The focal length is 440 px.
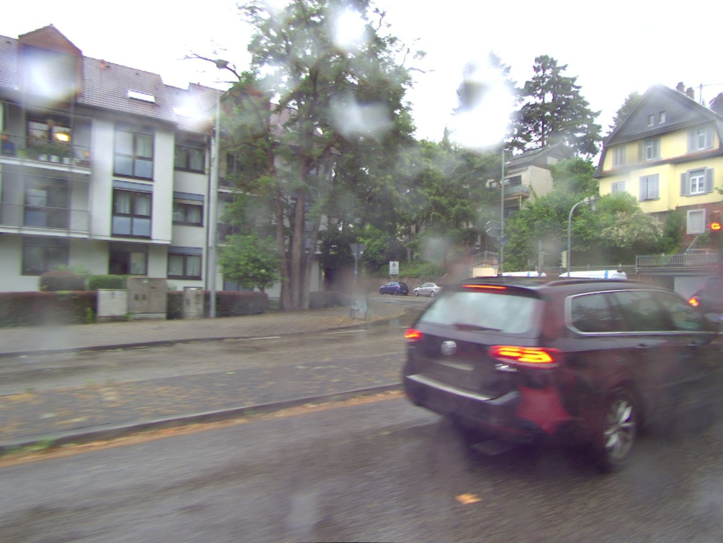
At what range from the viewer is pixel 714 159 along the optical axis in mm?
35662

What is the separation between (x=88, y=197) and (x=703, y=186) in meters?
42.9

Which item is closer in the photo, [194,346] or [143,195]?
[194,346]

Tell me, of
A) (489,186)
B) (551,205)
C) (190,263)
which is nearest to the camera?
(190,263)

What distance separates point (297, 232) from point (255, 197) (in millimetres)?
2824

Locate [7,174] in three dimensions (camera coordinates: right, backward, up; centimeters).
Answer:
(-1527, -1894, 401)

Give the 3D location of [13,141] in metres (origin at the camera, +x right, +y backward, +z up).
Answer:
(-15.13, -19.09, 5.42)

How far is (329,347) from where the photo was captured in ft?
27.0

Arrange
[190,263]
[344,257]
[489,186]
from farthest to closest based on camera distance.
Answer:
[489,186]
[344,257]
[190,263]

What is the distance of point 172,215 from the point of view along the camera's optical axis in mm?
22674

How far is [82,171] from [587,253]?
35.4 meters

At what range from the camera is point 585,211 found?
35.9m

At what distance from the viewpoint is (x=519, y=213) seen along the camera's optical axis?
1598 inches

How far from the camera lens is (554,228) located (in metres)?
38.4

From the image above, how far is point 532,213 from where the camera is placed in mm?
39330

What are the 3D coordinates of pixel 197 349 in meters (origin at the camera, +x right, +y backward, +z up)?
(-5.61, -15.06, -2.56)

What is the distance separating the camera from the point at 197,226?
76.1ft

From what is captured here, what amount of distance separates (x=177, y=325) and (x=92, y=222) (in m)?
11.3

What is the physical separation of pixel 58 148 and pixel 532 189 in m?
43.9

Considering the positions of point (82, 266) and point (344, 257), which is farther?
point (344, 257)

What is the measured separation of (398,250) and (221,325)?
1958 inches

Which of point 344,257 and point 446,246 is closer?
point 344,257

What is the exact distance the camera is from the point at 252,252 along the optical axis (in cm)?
1804
